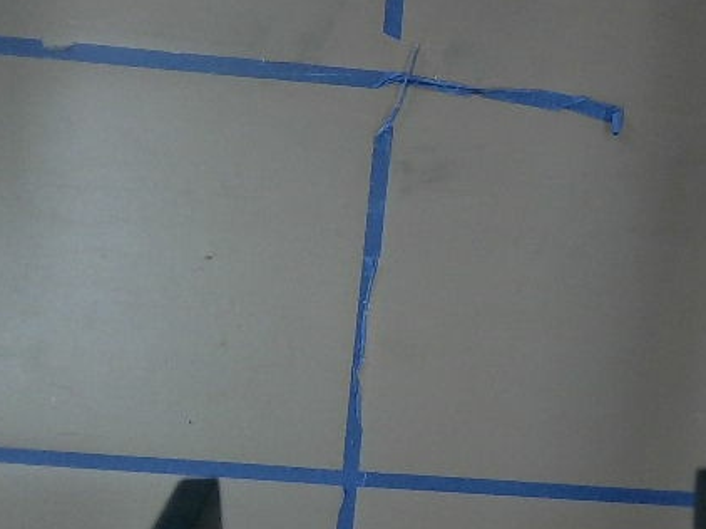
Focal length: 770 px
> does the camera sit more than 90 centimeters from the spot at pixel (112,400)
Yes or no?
no
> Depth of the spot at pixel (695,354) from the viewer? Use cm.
~46.3 centimeters
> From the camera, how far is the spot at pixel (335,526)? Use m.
~0.493 meters
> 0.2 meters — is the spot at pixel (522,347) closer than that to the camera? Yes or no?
no
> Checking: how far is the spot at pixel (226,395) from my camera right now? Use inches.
~18.7 inches
